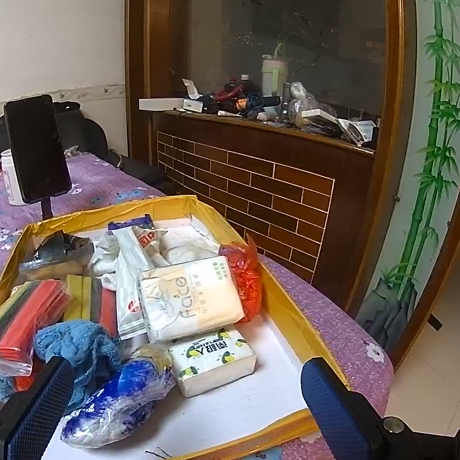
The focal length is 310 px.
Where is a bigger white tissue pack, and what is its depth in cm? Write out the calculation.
Location: (187, 298)
Opposite edges: (142, 309), (235, 286)
Apparent size = sqrt((235 - 142)^2 + (309 - 286)^2) = 96 px
Real size ≈ 6.5 cm
Depth = focal length * real size / apparent size = 310 * 6.5 / 96 = 21.0 cm
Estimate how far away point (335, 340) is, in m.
0.242
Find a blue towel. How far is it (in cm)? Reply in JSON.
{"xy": [84, 343], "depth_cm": 17.0}
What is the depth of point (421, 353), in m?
1.075
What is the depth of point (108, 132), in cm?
185.0
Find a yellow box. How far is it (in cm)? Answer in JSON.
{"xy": [301, 334], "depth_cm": 20.1}
